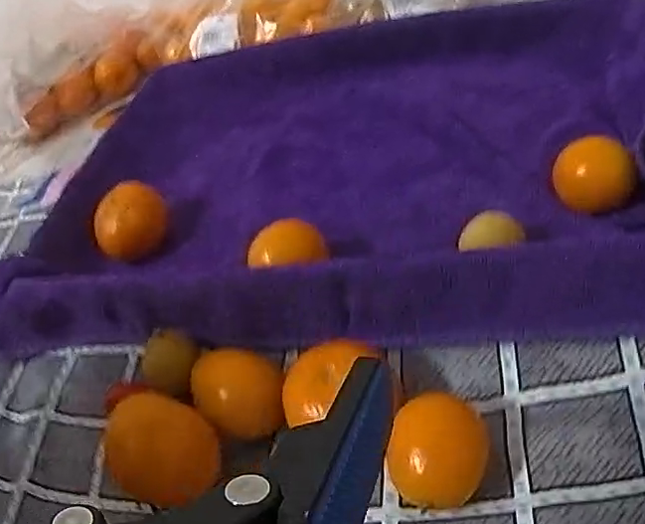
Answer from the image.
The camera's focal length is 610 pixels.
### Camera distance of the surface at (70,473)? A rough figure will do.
241 millimeters

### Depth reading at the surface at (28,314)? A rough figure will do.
285 millimeters

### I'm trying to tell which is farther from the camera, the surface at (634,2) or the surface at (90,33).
the surface at (90,33)

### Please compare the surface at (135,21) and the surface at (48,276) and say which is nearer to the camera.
the surface at (48,276)

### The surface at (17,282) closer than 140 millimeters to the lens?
no

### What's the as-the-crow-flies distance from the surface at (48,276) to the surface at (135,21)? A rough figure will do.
321 millimeters

